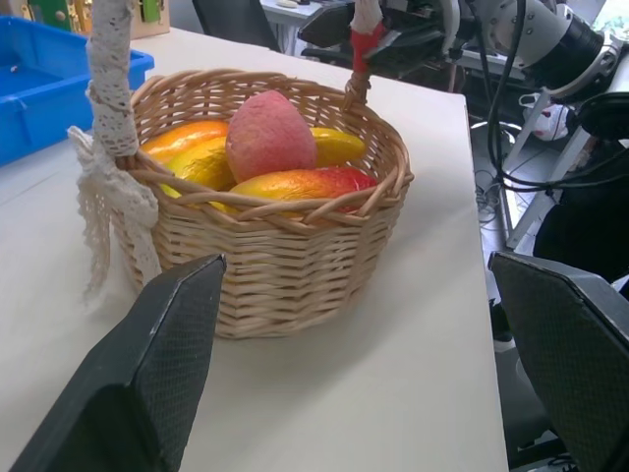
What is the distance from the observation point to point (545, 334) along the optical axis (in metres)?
0.077

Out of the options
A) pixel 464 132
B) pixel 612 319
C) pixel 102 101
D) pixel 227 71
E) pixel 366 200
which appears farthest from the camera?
pixel 464 132

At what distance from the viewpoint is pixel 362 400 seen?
8.77 inches

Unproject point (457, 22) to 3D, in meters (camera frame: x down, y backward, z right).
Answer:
(-0.153, -0.272, 0.102)

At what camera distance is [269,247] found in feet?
0.627

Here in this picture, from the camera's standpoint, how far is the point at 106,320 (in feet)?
0.765

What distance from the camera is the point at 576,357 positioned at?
0.069 metres

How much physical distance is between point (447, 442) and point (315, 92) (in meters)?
0.266

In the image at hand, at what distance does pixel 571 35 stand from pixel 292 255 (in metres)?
0.313

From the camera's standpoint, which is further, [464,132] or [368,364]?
[464,132]

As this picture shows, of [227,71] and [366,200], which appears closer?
[366,200]

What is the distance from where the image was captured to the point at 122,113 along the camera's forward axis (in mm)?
163

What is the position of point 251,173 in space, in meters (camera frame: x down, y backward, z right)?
(-0.042, -0.255, -0.041)

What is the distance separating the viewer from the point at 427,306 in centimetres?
28.7

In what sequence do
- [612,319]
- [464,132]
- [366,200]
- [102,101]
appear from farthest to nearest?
[464,132] → [366,200] → [102,101] → [612,319]

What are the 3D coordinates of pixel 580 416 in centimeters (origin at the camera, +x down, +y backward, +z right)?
(3.2, -6.8, 4.7)

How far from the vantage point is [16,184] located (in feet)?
1.047

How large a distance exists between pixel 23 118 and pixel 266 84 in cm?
21.2

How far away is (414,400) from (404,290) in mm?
88

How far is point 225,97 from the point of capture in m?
0.311

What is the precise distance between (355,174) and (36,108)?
0.290 m

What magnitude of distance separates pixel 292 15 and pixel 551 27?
41.08 inches

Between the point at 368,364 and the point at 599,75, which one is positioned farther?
the point at 599,75
